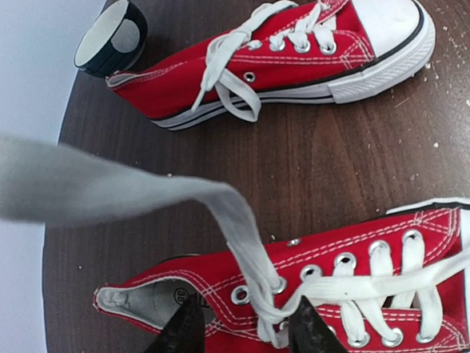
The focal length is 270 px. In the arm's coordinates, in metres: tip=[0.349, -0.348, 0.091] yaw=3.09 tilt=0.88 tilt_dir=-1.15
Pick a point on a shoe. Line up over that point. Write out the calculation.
Shoe: pixel (340, 49)
Spot straight below the gripper: (254, 306)
Offset right in the image ~ 0.046 m
Offset up in the image ~ 0.134 m
Image right, in the arm's axes = (cos(yaw), sin(yaw)) = (cos(3.09), sin(3.09)) = (-0.999, 0.052)
Image up, in the arm's axes = (-sin(yaw), cos(yaw)) = (-0.052, -0.999)
Move = offset right * image right + offset up * image up = 0.046 * (-0.999, 0.052) + 0.134 * (-0.052, -0.999) = (-0.053, -0.131) m
Target = tip + move = (0.349, -0.348) + (-0.053, -0.131) = (0.296, -0.479) m
Distance to move = sqrt((-0.053)**2 + (-0.131)**2) = 0.141 m
Lined up already (within 0.02 m)? 0.141 >= 0.02, so no
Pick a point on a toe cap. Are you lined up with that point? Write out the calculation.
Toe cap: pixel (388, 16)
Spot straight below the gripper: (254, 306)
Offset right in the image ~ 0.082 m
Offset up in the image ~ 0.153 m
Image right, in the arm's axes = (cos(yaw), sin(yaw)) = (cos(3.09), sin(3.09)) = (-0.999, 0.052)
Image up, in the arm's axes = (-sin(yaw), cos(yaw)) = (-0.052, -0.999)
Move = offset right * image right + offset up * image up = 0.082 * (-0.999, 0.052) + 0.153 * (-0.052, -0.999) = (-0.090, -0.149) m
Target = tip + move = (0.349, -0.348) + (-0.090, -0.149) = (0.259, -0.497) m
Distance to move = sqrt((-0.090)**2 + (-0.149)**2) = 0.174 m
Lined up (within 0.02 m)? 0.174 >= 0.02, so no
